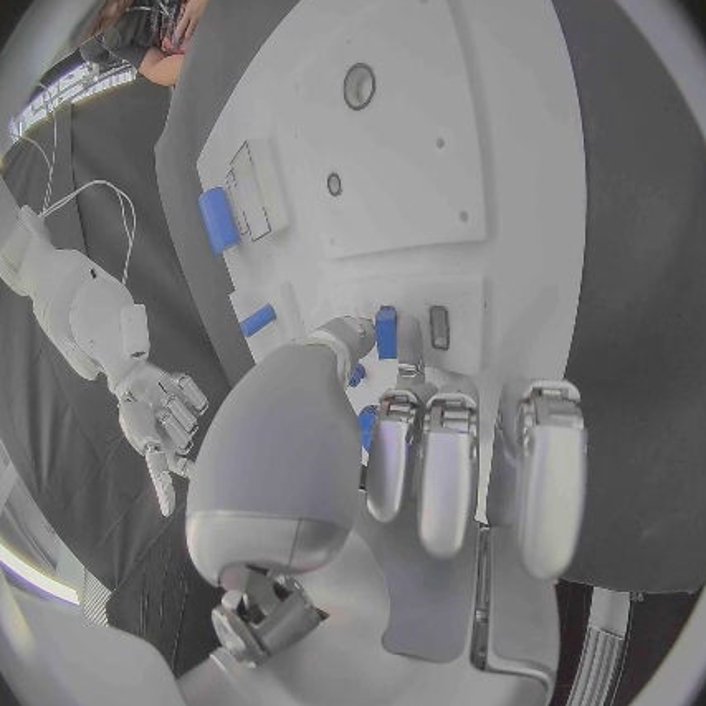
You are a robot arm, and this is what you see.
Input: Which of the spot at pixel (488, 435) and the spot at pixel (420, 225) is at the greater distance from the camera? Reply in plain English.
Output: The spot at pixel (488, 435) is the farther one.
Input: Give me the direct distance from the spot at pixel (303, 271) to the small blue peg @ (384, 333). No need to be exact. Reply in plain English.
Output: It's about 103 mm.
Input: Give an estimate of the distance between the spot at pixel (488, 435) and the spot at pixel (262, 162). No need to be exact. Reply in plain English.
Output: The distance is about 254 mm.
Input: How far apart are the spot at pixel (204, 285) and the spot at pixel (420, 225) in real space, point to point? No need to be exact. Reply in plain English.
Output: Best guess: 480 mm.
